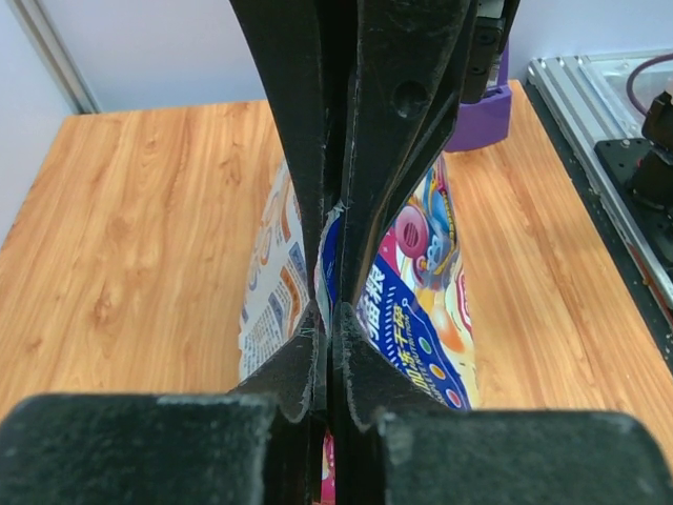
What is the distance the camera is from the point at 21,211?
0.58m

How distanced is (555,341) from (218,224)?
15.45 inches

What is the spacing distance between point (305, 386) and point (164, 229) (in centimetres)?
51.6

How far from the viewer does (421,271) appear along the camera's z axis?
11.44 inches

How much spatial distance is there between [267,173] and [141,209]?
16.6 cm

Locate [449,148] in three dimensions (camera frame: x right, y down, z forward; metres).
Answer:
(0.149, -0.137, 0.602)

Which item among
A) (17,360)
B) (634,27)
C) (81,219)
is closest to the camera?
(17,360)

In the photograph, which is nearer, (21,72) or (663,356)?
(663,356)

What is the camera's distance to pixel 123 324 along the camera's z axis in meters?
0.47

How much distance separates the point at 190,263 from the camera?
517 millimetres

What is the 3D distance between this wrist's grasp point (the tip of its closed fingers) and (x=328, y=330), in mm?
35

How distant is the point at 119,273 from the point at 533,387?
1.479 feet

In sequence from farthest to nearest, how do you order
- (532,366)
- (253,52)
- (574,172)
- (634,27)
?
(634,27) > (574,172) > (532,366) > (253,52)

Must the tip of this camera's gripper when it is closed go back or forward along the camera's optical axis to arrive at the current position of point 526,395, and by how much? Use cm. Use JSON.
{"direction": "forward", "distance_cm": 25.9}

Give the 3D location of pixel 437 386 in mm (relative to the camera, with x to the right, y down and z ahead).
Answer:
(56, 75, 252)

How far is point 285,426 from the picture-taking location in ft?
0.13

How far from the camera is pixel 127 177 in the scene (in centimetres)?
61.1

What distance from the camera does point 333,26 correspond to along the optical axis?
0.10m

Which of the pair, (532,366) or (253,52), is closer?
(253,52)

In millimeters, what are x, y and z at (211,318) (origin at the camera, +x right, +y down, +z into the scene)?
(-130, 69, 473)

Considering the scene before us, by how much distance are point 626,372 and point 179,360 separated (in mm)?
423

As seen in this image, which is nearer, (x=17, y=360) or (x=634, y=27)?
(x=17, y=360)

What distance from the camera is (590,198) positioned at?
575mm

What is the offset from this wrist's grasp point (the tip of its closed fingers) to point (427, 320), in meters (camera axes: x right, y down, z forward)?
(0.062, 0.026, 0.153)

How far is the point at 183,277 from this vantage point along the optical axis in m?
0.51

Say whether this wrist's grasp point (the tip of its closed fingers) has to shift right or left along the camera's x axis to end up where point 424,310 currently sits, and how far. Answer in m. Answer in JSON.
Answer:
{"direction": "right", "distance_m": 0.060}

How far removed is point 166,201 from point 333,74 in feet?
1.71
